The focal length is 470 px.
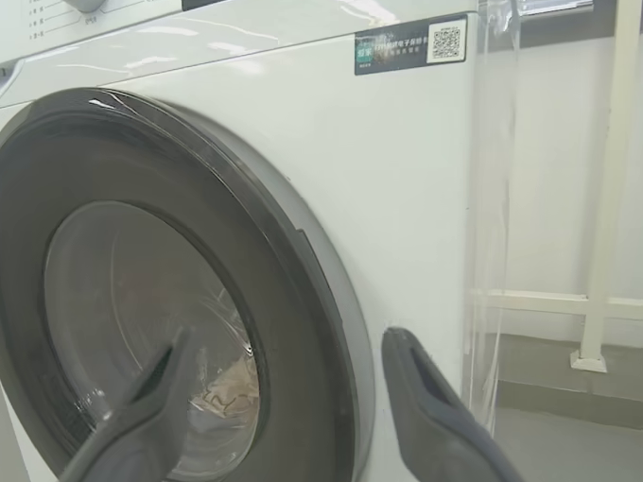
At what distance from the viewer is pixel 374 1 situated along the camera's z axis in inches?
11.65

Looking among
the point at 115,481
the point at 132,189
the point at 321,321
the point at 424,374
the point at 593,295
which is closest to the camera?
the point at 115,481

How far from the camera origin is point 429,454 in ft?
0.26

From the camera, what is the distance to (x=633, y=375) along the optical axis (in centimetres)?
110.8

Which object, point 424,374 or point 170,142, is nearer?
point 424,374

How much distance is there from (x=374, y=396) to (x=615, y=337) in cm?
114.4

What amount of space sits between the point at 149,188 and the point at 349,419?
228 millimetres

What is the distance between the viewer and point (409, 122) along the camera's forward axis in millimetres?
300

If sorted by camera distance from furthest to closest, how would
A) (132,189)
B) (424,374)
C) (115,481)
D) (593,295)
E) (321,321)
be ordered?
(593,295) > (132,189) > (321,321) > (424,374) > (115,481)

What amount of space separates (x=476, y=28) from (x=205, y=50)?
0.18m

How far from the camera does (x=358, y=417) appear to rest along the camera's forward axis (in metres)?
0.32

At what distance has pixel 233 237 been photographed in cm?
32.3

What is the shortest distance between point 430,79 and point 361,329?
0.545ft

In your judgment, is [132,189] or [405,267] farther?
[132,189]

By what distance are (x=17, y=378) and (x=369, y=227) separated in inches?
18.29

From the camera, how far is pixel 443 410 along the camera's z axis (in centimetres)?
8.1

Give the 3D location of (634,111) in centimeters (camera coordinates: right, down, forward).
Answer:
(68.0, -28.0, 111.0)

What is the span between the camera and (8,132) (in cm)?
40.2

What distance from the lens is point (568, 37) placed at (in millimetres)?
1129

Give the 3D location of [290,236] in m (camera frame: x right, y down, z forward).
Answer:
(-0.021, -0.002, 0.303)

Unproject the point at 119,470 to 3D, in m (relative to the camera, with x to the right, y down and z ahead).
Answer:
(-0.031, 0.035, 0.064)

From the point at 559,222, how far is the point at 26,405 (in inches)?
46.58

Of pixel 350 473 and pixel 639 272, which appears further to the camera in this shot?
pixel 639 272
